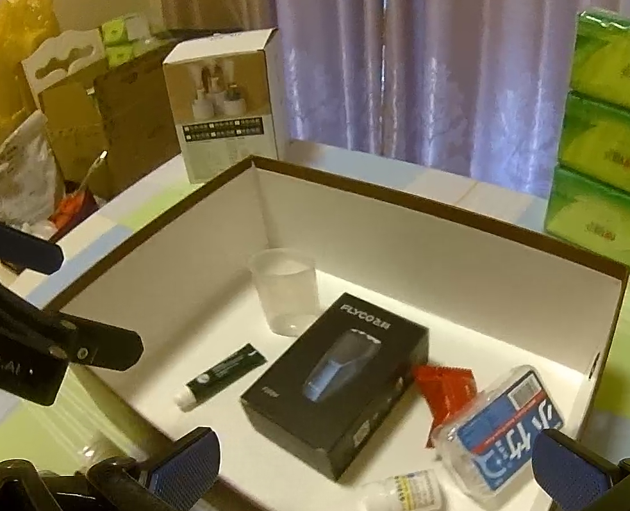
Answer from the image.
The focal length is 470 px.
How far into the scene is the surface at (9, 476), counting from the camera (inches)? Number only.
2.8
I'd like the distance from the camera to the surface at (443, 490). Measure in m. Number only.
0.279
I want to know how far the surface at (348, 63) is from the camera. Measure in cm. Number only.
132.2
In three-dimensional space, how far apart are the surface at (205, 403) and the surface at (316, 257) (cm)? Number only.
17.5
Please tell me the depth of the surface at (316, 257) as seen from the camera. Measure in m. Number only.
0.460
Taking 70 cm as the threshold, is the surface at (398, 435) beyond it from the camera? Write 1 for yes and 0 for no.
0
